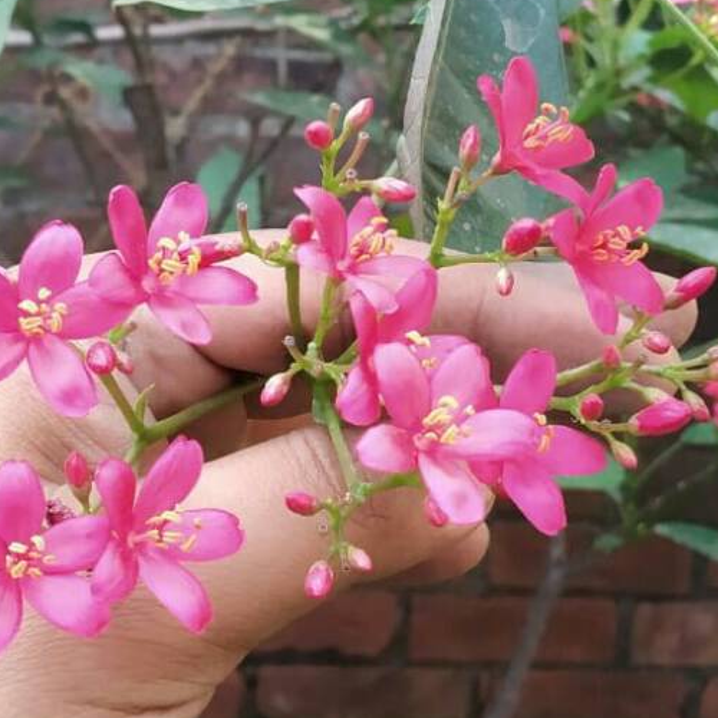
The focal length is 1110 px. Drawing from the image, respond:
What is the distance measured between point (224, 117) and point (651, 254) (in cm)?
40

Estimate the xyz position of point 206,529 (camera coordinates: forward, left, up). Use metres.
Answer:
(0.34, 0.05, -0.05)

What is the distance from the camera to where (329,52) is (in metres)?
0.95

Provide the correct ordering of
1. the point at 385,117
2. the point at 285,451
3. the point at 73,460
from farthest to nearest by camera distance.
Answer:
the point at 385,117 > the point at 285,451 > the point at 73,460

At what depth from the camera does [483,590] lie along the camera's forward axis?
107cm

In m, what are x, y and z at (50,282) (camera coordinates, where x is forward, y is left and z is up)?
(0.35, 0.10, 0.02)

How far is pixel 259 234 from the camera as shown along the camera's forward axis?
0.45 m

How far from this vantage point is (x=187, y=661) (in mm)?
443

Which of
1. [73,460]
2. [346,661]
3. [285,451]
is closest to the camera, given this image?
[73,460]

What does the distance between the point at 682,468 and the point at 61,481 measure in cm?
70

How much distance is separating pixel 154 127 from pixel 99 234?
18 cm

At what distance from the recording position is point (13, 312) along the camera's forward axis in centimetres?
34

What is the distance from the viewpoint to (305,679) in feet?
3.58

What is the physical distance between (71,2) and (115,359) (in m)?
0.73

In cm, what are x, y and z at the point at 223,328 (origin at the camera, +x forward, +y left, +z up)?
(49, 6, 1)

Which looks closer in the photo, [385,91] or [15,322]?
[15,322]

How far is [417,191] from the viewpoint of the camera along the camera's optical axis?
353 millimetres

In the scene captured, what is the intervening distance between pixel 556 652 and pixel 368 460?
85 centimetres

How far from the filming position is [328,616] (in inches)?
41.9

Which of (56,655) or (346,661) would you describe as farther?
(346,661)

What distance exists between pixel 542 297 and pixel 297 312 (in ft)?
0.57

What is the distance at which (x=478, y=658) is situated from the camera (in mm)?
1093

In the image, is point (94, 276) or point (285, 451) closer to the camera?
point (94, 276)
